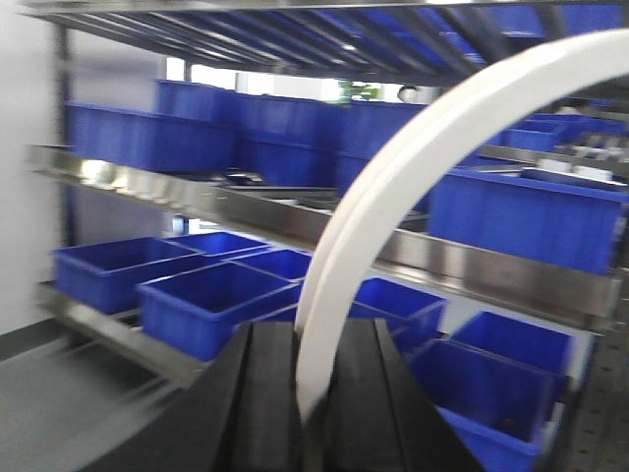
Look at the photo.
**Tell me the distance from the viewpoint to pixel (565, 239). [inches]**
Approximately 33.1 inches.

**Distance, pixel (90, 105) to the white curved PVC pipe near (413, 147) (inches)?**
Just about 69.3 inches.

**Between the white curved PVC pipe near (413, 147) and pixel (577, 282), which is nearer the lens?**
The white curved PVC pipe near (413, 147).

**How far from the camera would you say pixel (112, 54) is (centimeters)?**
I'd estimate 219.7 centimeters.

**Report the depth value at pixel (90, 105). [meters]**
Close to 1.653 meters.

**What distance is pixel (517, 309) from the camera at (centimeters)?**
Somewhere near 83.9 centimeters.

